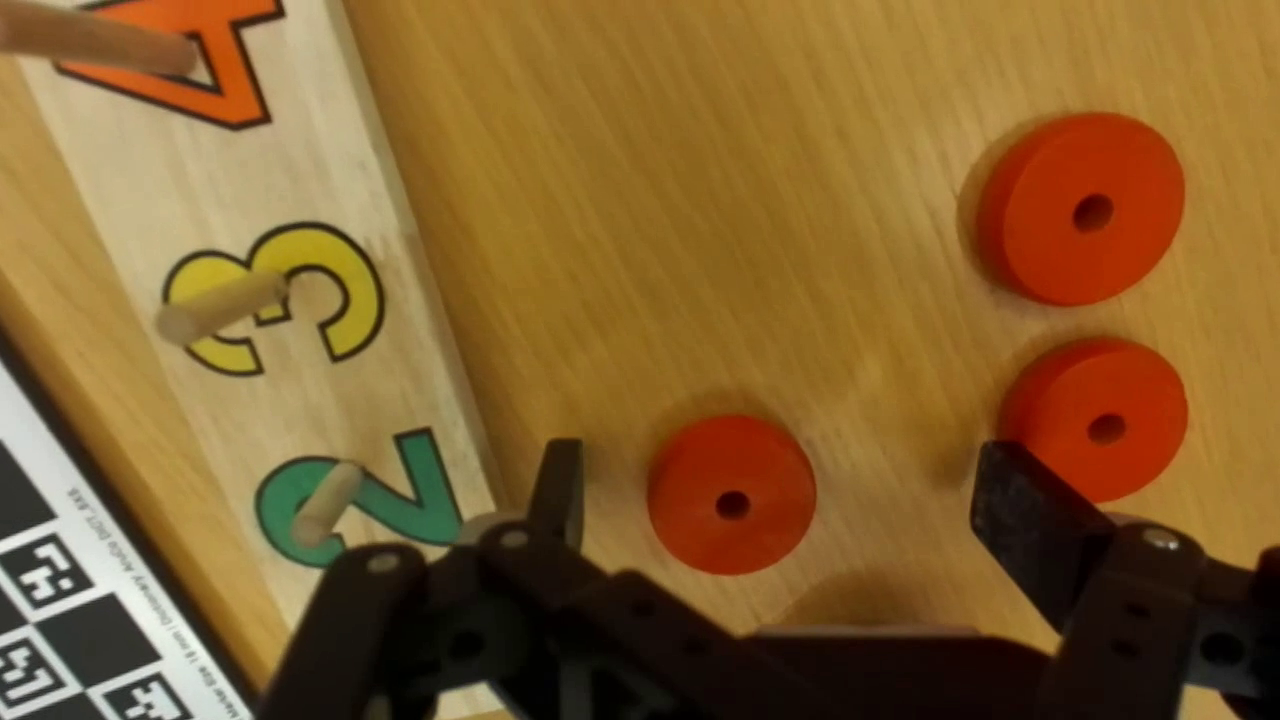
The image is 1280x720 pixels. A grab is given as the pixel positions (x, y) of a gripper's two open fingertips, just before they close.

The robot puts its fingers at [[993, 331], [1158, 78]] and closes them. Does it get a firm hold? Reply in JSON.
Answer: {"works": true}

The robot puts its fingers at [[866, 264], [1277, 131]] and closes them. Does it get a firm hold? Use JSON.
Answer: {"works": true}

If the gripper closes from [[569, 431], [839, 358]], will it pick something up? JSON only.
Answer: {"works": false, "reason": "slips"}

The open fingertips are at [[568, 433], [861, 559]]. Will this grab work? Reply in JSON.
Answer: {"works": true}

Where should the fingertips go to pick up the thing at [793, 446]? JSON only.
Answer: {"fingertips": [[601, 521], [859, 452]]}

